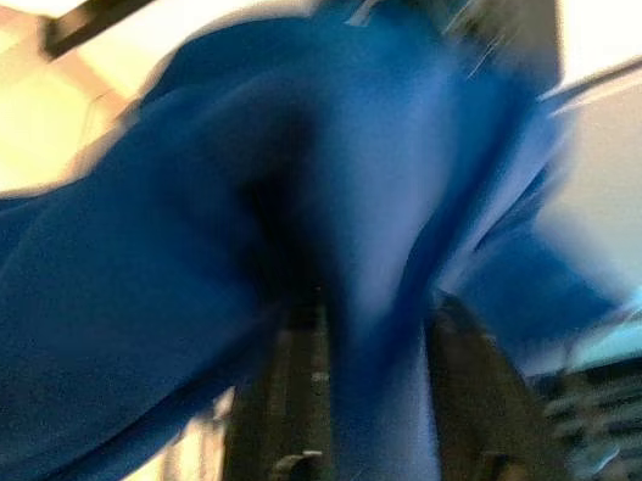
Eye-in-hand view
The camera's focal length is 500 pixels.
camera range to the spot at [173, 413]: 12 centimeters.
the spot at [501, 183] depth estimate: 11 centimeters.
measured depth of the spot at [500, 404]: 7 centimeters.
